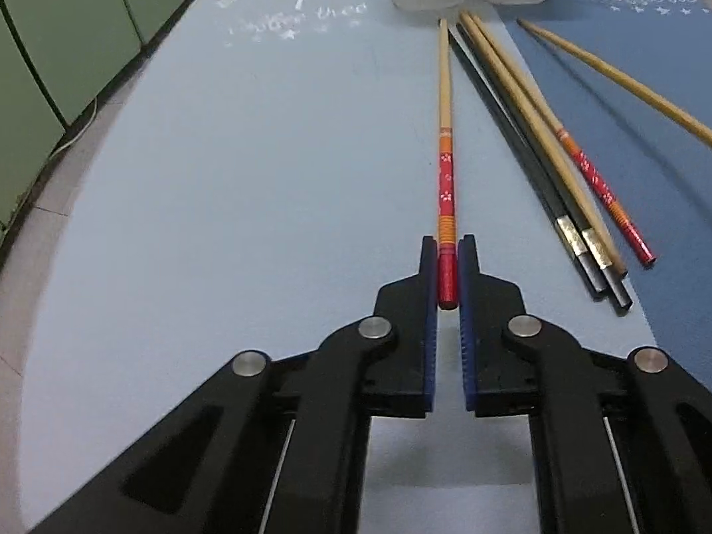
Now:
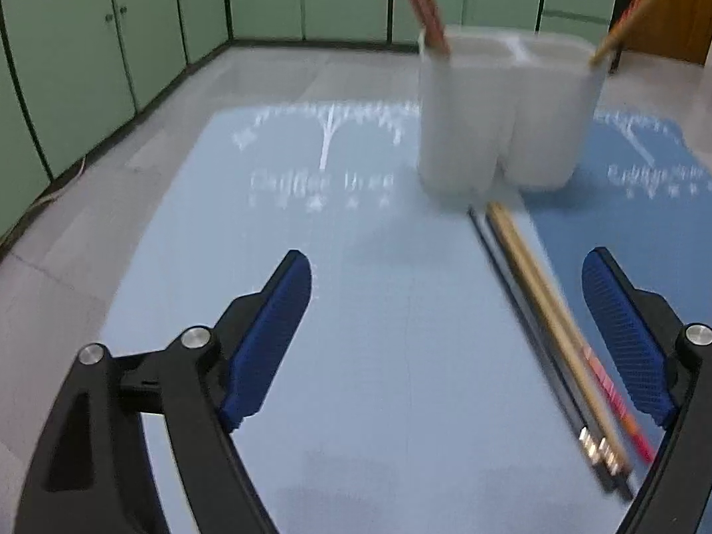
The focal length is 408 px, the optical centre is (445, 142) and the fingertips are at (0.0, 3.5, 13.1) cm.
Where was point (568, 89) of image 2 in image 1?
out of view
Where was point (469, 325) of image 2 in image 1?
[433, 111]
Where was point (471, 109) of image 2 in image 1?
out of view
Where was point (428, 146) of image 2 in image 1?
out of view
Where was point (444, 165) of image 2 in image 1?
out of view
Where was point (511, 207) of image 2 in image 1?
[484, 16]
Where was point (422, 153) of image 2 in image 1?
out of view
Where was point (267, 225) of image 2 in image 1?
[242, 60]
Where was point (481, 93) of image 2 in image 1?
out of view
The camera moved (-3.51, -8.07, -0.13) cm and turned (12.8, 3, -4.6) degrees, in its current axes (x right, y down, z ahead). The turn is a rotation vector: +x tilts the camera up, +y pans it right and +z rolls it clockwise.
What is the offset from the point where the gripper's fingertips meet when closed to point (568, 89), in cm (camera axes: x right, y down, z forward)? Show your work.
Same point in image 1: out of view, so can't triangulate
Depth by eye ≈ 30.1 cm
Right of the camera ≈ 9.4 cm
Down from the camera ≈ -4.0 cm
Offset = (right, down, depth) − fingertips = (9.4, -4.0, 30.1) − (0.0, 3.5, 13.1) = (9.4, -7.5, 17.0) cm
Is that point where the fingertips would close? no
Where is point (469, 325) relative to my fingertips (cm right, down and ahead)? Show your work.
Same point in image 1: (433, 111)
Lens distortion: too large to triangulate
Depth by eye ≈ 23.8 cm
Right of the camera ≈ 1.5 cm
Down from the camera ≈ 11.5 cm
Offset = (right, down, depth) − fingertips = (1.5, 11.5, 23.8) − (0.0, 3.5, 13.1) = (1.5, 8.0, 10.7) cm
Is that point where the fingertips would close? no
